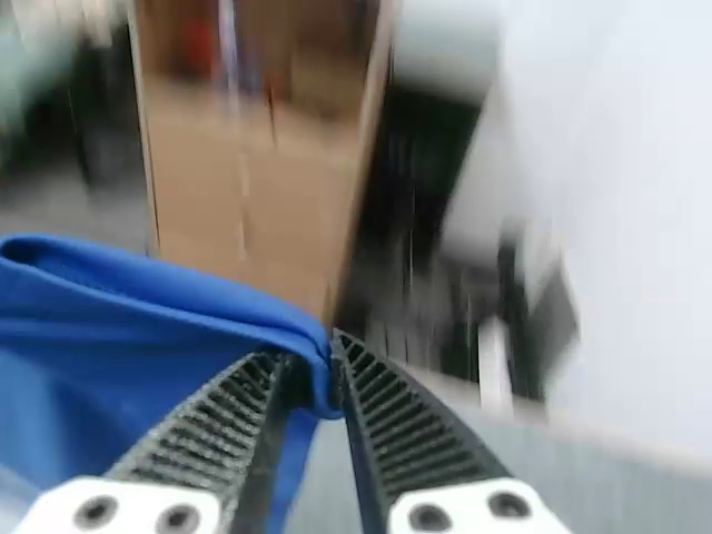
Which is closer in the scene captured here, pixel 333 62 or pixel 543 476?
pixel 543 476

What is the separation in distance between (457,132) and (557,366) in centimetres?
71.1

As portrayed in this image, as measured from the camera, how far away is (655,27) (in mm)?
1091

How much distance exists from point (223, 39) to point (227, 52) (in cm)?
3.1

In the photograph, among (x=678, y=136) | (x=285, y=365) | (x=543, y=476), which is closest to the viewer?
(x=285, y=365)

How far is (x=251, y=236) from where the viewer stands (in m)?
1.36

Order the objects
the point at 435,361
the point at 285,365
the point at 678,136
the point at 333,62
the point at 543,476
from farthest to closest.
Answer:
the point at 435,361, the point at 333,62, the point at 678,136, the point at 543,476, the point at 285,365

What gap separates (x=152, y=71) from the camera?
1.16m

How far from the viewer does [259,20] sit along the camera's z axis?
46.82 inches

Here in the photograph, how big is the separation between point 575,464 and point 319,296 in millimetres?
1036

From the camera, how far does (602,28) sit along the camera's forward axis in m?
1.30

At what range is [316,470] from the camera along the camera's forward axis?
1.420 ft

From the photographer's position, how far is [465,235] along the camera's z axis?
6.021 feet

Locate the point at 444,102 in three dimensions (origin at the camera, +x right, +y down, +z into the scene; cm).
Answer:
(26.6, -44.4, 142.3)

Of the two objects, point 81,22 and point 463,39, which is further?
point 81,22

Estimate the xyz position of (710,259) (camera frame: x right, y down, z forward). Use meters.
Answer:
(0.631, -0.002, 0.886)

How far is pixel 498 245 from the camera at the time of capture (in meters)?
1.81

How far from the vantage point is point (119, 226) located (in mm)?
1703

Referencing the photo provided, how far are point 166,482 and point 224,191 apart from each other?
1248mm

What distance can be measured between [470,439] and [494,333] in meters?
1.52

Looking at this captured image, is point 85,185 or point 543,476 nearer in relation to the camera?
point 543,476

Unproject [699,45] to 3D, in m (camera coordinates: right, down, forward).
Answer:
(0.676, -0.418, 0.973)

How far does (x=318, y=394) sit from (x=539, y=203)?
5.440 ft
